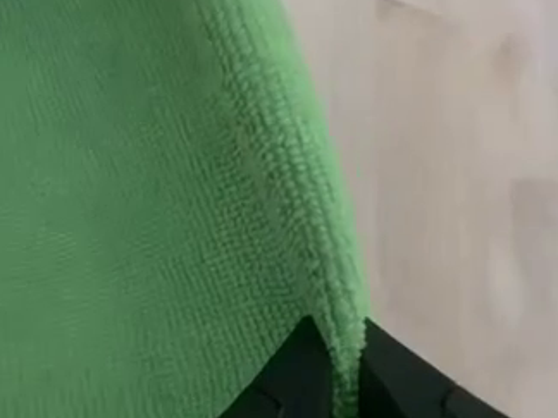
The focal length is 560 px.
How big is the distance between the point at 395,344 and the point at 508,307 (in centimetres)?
13.3

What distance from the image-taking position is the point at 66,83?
0.450ft

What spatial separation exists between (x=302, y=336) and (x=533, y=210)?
0.166 metres

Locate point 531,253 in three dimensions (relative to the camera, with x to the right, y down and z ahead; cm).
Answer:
(9.8, 1.8, 21.7)

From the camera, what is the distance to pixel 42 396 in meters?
0.122

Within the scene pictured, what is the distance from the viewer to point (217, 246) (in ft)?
0.366

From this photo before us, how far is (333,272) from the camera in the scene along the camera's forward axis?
9.1 cm

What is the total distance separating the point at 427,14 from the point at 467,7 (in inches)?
0.94

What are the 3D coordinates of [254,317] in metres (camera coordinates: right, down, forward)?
(-0.005, 0.021, 0.105)

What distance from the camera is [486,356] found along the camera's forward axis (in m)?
0.193

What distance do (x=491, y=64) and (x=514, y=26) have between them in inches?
1.15

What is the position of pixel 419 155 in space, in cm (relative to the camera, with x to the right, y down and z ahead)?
(5.2, -1.9, 20.9)

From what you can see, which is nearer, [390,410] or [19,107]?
[390,410]

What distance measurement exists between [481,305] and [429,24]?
11.5 cm

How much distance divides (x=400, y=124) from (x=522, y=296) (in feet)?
0.260

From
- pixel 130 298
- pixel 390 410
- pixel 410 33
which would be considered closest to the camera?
pixel 390 410

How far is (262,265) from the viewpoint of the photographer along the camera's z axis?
0.343ft

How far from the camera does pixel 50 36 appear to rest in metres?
0.140

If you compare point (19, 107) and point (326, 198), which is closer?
point (326, 198)

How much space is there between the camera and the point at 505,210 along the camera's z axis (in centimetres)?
21.8

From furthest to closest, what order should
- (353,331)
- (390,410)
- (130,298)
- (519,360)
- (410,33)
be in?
(410,33)
(519,360)
(130,298)
(353,331)
(390,410)

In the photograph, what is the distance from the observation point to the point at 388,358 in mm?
83

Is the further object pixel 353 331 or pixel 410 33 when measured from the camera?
pixel 410 33
